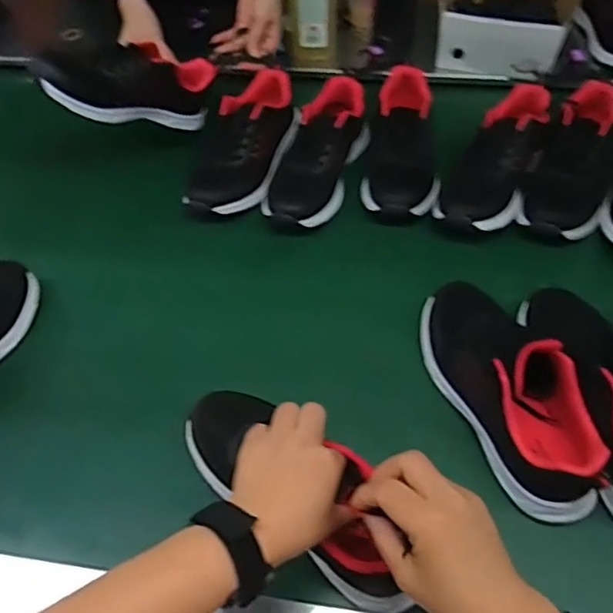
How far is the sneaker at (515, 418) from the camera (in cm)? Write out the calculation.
Edges: (446, 283), (592, 511)
Actual size across the line of sight ≈ 25.4 cm
Apparent size = √((592 - 446)² + (511 - 283)²) = 271 px
Focal length ≈ 590 px
Distance = focal length × actual size / apparent size = 590 × 25.4 / 271 = 55.3 cm
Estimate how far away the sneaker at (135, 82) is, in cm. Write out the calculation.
Edges: (30, 69), (210, 85)
Actual size across the line of sight ≈ 23.9 cm
Apparent size = √((210 - 30)² + (85 - 69)²) = 181 px
Distance = focal length × actual size / apparent size = 590 × 23.9 / 181 = 77.9 cm
